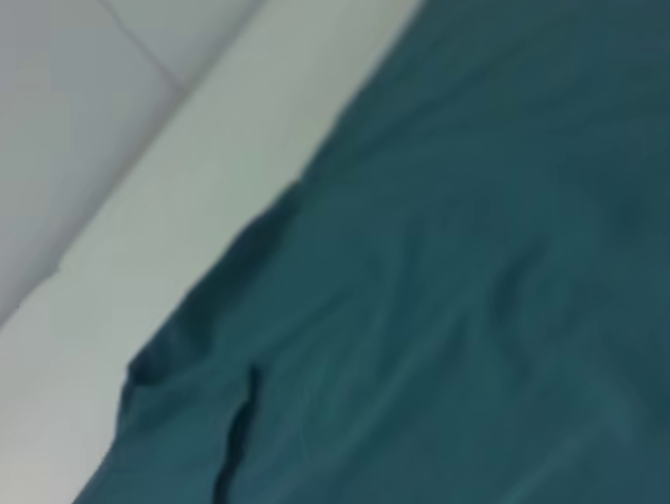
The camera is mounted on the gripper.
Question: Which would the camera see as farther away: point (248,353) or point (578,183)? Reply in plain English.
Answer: From the camera's viewpoint, the farther of point (248,353) and point (578,183) is point (248,353).

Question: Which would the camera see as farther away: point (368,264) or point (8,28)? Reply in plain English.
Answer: From the camera's viewpoint, the farther of point (368,264) and point (8,28) is point (8,28).

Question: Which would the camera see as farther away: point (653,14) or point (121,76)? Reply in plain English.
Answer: From the camera's viewpoint, the farther of point (653,14) and point (121,76) is point (121,76).

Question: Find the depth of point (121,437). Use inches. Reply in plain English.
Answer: The picture puts point (121,437) at a depth of 23.8 inches.

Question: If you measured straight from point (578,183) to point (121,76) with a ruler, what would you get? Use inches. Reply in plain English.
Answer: The 3D distance between point (578,183) and point (121,76) comes to 24.5 inches.

